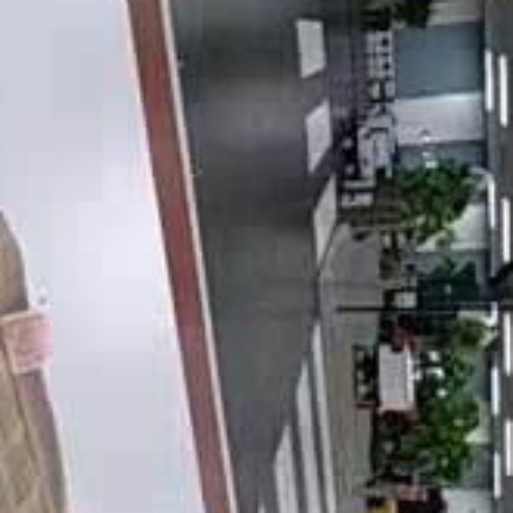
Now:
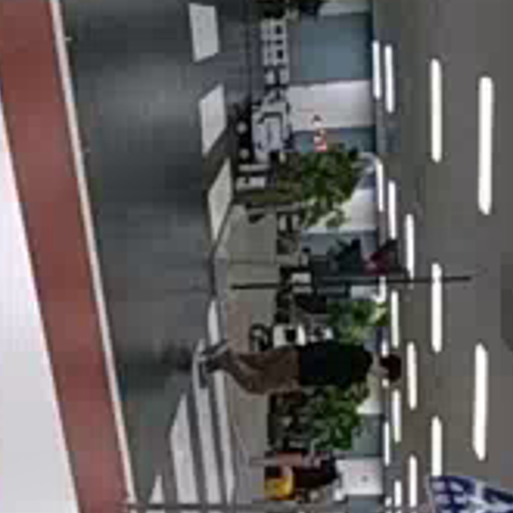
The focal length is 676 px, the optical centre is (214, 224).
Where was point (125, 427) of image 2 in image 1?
[230, 456]
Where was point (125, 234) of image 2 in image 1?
[233, 258]
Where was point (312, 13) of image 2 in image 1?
[420, 24]
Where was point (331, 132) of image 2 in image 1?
[439, 146]
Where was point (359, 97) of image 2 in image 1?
[468, 110]
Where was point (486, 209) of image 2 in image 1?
out of view
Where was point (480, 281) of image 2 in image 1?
out of view
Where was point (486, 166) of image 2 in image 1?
out of view
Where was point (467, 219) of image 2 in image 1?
out of view
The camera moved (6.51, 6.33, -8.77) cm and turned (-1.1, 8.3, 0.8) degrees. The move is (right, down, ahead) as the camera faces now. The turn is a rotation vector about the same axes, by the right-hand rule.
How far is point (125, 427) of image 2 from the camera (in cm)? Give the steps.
Match in image 1: (230, 456)
Lens distortion: small
Without the rotation = (230, 456) rotated by (1.1, -8.3, -0.8) degrees = (135, 444)
Parallax in y = 444 - 427 = 17 px
Pixels from centre = 444 - 224 = 220 px
Depth = (focal length × move down - pixels from centre × move ahead) / parallax = (676 × 6.33 - 220 × (-8.77)) / 17 = (4279.08 - (-1929.4)) / 17 = 6208.48 / 17 = 365.2 cm
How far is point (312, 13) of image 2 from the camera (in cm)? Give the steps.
Match in image 1: (420, 24)
Lens distortion: small
Without the rotation = (420, 24) rotated by (1.1, -8.3, -0.8) degrees = (315, 14)
Parallax in x = 315 - 312 = 3 px, too small to triangulate
Depth by eye ≈ 1098.5 cm
